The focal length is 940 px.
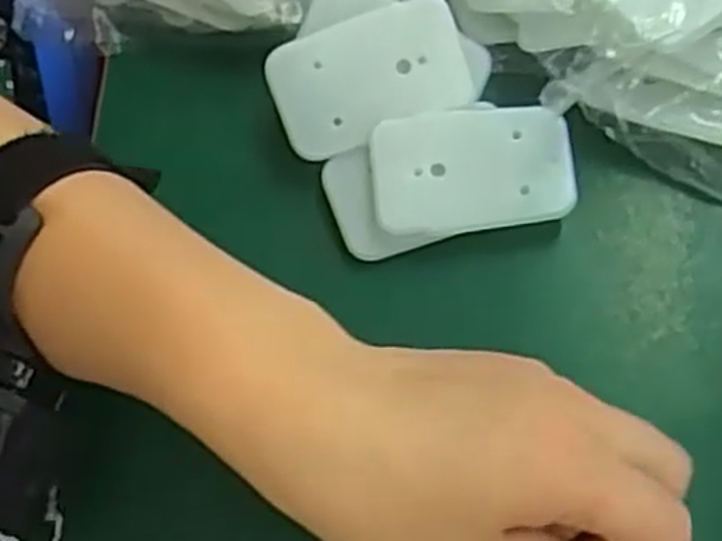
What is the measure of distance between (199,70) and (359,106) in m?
0.071

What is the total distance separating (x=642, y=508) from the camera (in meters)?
0.233

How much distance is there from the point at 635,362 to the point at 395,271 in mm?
87

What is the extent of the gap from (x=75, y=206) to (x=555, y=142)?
0.517 ft

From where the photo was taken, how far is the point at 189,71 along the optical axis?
1.189 feet

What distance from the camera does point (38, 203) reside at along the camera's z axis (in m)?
0.259

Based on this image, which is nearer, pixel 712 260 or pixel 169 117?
pixel 712 260

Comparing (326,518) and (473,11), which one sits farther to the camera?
(473,11)

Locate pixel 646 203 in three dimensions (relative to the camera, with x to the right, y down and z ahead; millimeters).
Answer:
(100, -23, 324)

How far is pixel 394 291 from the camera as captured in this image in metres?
0.326

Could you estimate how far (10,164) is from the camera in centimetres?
26.6

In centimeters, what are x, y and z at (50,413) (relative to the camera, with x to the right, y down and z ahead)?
(-8.8, 4.1, 27.3)

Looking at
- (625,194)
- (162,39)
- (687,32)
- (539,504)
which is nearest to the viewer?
(539,504)

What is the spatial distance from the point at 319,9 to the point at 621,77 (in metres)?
0.109

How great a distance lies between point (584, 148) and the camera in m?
0.325

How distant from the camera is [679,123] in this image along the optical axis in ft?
1.027

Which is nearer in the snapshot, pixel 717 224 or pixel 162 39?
pixel 717 224

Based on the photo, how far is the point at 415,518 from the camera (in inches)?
8.75

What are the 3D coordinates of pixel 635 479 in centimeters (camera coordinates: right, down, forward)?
(7.0, 5.3, 23.7)

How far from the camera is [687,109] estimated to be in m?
0.311

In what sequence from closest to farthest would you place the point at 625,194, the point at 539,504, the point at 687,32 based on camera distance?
the point at 539,504, the point at 687,32, the point at 625,194

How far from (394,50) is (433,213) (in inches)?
2.34
